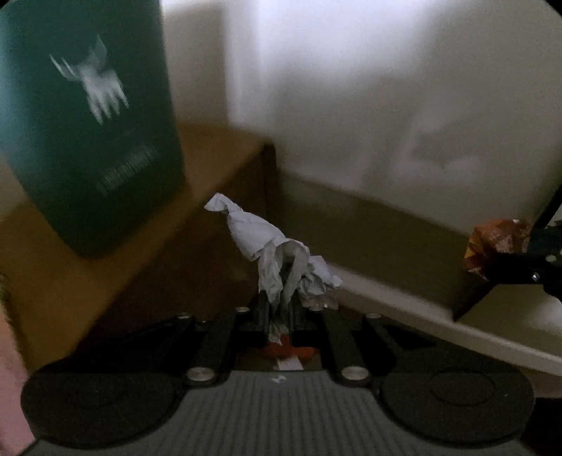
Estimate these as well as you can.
1. Is the surface at (204, 424) at less than 7 cm from the camera? True or false?
True.
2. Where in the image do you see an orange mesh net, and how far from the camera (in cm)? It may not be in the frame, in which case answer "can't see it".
can't see it
3. Can you measure the surface at (206, 293) to the white wall near (386, 105)? A rough figure will do. It may not be in the frame, in which case answer "can't see it".
Approx. 42 cm.
4. Is a wrapper visible? True or false?
True.
5. Give me the direct distance from the surface at (346, 328) to the surface at (224, 287). A rough figure will do.
Approx. 38 cm.
